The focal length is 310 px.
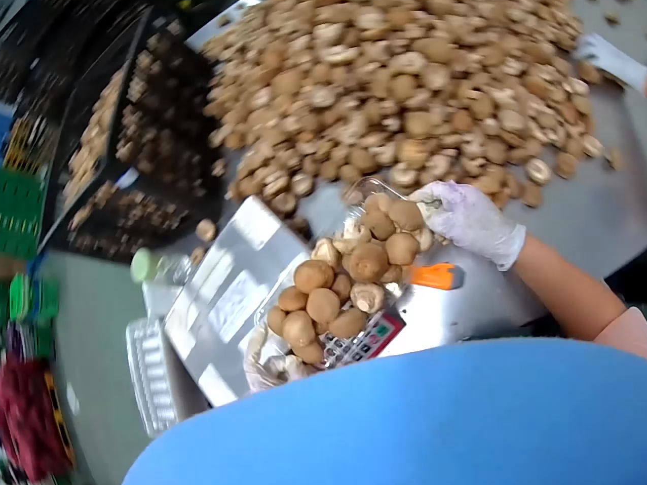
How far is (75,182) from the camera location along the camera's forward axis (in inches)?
21.56

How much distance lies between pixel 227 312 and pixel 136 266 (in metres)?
0.239

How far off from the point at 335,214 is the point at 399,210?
19.8 cm

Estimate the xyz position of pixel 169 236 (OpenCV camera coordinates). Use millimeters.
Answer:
(-355, -20, 657)

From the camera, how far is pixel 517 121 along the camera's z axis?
366mm

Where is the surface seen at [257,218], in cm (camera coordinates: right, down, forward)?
(-9.9, -3.7, 46.4)

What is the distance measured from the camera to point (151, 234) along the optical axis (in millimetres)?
630

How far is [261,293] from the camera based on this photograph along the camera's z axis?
1.424 feet

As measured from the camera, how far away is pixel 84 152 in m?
0.548

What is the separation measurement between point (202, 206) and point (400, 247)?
0.470 metres

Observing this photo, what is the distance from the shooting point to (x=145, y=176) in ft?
1.564

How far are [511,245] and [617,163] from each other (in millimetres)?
354

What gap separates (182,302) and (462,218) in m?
0.450

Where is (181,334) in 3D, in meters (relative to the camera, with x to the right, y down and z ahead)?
(-0.245, 0.152, 0.479)

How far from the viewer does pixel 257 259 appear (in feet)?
1.473

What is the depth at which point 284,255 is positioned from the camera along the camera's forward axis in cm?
44.2

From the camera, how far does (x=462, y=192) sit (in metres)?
0.311

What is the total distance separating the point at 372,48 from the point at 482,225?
0.297 metres
